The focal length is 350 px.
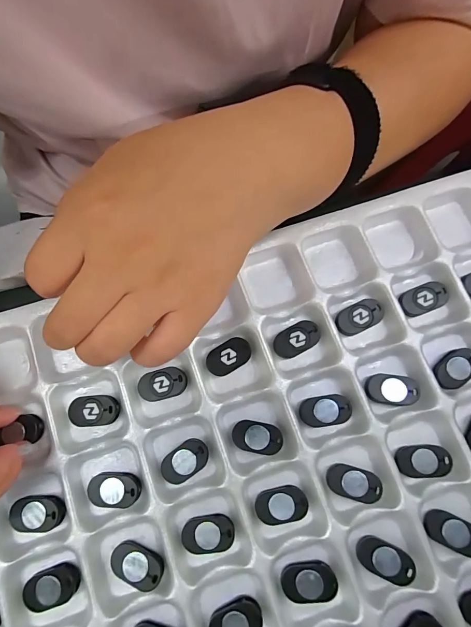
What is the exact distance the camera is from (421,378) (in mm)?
228

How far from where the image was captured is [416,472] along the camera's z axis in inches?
8.36

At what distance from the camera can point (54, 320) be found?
0.478 ft

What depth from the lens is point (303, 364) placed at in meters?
0.234

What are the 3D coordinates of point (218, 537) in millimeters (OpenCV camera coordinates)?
(-10, 123, 184)

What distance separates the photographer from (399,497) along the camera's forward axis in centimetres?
20.2

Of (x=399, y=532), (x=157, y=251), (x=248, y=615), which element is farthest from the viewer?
(x=399, y=532)

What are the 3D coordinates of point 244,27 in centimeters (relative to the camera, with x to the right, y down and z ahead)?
(0.2, -14.8, 19.5)

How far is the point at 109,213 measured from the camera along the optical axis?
13.8 centimetres

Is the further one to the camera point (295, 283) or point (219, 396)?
point (295, 283)

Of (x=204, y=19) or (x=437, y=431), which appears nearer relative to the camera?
(x=204, y=19)

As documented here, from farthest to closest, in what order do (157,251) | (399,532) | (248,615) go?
(399,532), (248,615), (157,251)

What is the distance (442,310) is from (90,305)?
0.223 m

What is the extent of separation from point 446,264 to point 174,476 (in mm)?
218

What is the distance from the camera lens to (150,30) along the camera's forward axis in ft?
0.612

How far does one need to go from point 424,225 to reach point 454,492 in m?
0.168

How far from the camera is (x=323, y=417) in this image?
0.213 meters

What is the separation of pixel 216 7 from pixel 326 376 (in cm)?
20.6

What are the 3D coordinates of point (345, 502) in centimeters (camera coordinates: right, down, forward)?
(6.1, 11.0, 20.5)

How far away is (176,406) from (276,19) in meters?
0.217

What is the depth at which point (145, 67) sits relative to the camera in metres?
0.202

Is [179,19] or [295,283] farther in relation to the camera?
[295,283]

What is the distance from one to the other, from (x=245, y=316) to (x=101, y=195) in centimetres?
11.4
